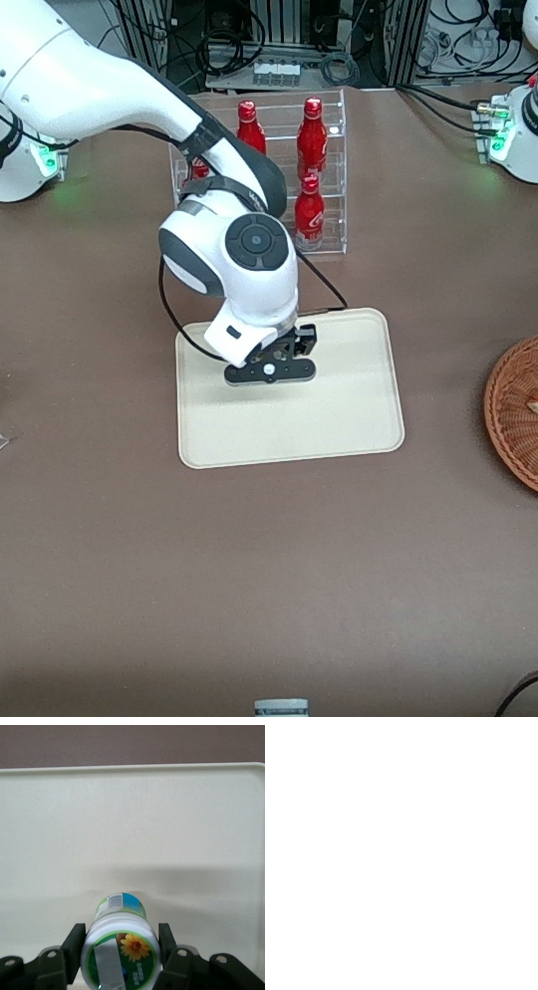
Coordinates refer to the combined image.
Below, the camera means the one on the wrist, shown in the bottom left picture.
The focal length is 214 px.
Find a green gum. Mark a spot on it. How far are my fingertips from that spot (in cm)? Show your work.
Where the fingertips would meet: at (122, 931), depth ≈ 15.5 cm
Green gum: at (118, 948), depth ≈ 13.2 cm
Ahead = object depth - fingertip depth = 13.2 - 15.5 = -2.3 cm
Right of the fingertips ≈ -0.1 cm
Down from the fingertips ≈ 0.3 cm
Straight-line distance = √(ahead² + right² + down²) = √((-2.3)² + (-0.1)² + 0.3²) = 2.3 cm
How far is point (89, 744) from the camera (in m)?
0.235
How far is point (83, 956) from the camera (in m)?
0.132
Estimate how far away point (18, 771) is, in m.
0.236
